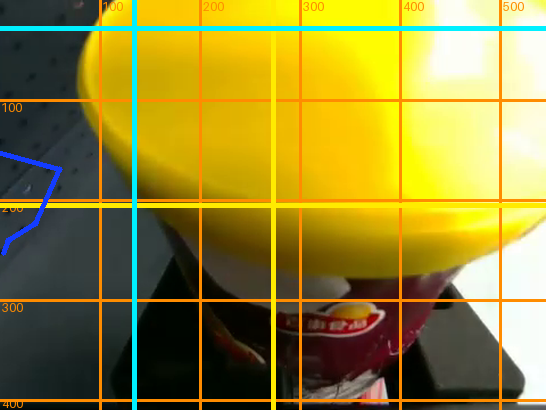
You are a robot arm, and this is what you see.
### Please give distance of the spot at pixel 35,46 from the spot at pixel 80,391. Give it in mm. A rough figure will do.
263 mm

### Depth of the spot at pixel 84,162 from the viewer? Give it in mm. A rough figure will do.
373 mm

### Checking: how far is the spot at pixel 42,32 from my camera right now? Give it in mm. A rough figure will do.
295 mm

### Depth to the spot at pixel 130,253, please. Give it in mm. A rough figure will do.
318 mm

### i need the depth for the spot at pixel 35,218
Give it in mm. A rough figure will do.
328 mm

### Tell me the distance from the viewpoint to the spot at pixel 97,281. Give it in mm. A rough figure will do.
299 mm

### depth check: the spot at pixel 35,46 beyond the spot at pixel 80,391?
yes

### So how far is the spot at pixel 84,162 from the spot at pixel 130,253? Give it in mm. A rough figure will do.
122 mm

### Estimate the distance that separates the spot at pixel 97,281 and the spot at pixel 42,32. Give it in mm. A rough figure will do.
206 mm

